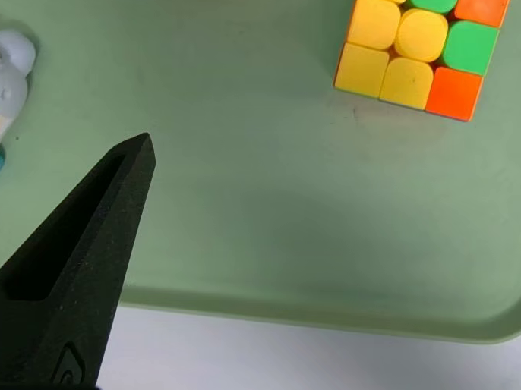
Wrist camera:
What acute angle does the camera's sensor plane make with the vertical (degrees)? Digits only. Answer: 73
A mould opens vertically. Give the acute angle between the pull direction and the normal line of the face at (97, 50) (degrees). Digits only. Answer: 0
